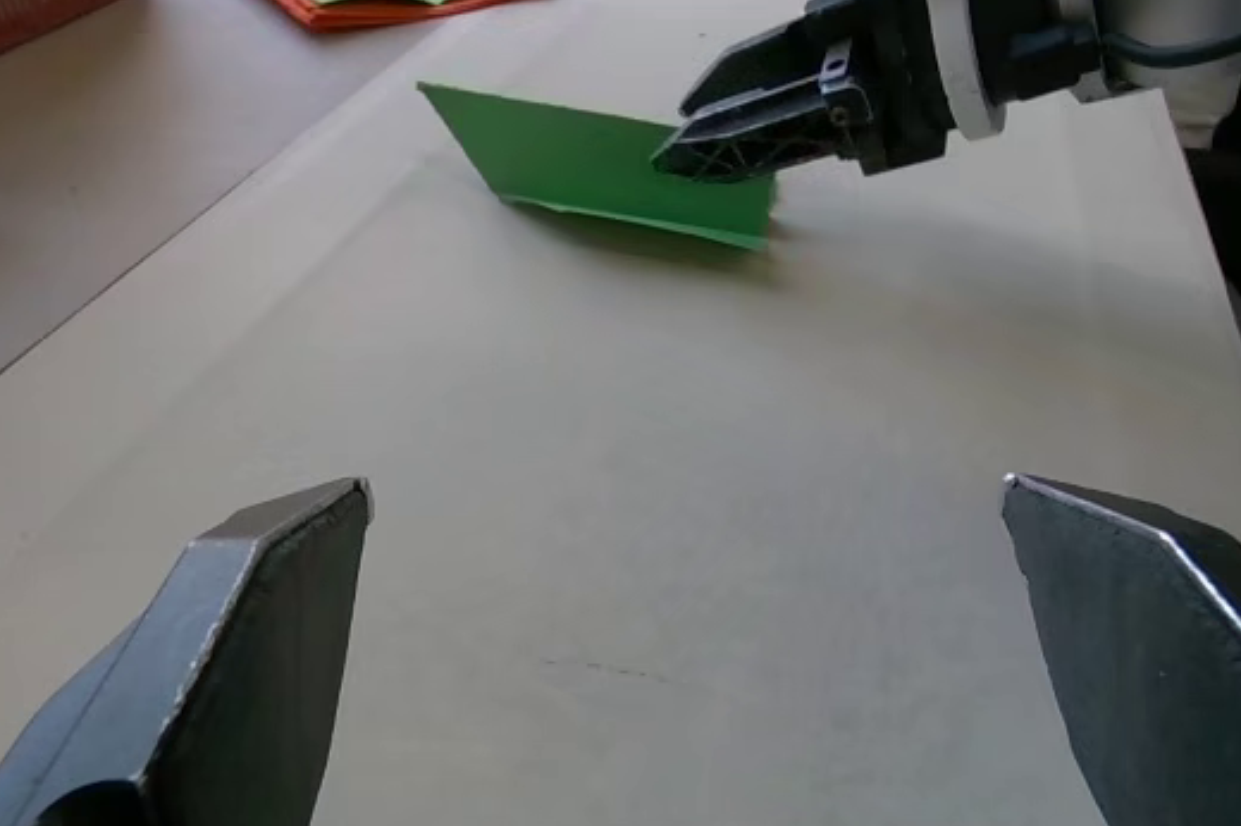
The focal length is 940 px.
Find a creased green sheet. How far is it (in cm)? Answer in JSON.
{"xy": [554, 156], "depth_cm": 35.0}
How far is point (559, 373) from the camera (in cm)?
29.5
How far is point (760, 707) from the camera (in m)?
0.215
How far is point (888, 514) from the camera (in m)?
0.262
